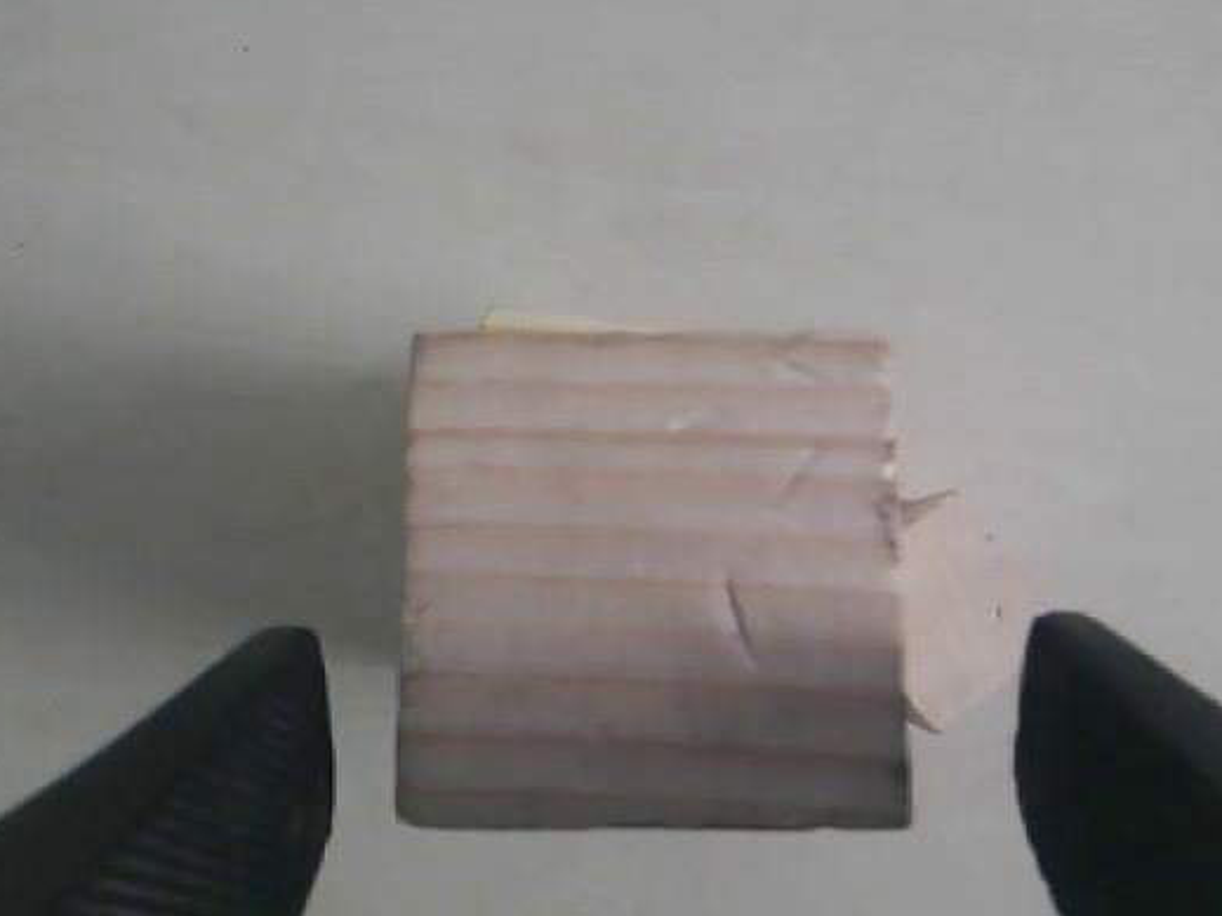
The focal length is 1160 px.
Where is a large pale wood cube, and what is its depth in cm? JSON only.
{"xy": [651, 622], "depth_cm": 10.6}
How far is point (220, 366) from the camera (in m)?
0.311
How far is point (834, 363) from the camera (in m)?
0.111
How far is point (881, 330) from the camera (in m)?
0.316
